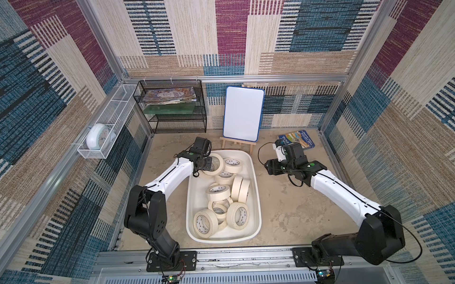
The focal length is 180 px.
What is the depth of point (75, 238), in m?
0.659
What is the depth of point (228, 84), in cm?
101.7
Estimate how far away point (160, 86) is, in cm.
101.8
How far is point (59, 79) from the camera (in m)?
0.609
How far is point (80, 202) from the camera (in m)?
0.683
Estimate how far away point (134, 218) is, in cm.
47.2
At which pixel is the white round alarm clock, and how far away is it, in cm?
(98, 137), 63.1 cm
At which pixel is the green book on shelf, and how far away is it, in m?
(150, 108), 1.047 m
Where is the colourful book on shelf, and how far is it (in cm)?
(175, 94), 87.8 cm
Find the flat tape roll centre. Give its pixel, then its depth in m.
(221, 192), 0.820 m
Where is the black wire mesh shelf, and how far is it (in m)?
(178, 106), 1.060 m
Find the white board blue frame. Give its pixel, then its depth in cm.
(243, 110), 101.3 cm
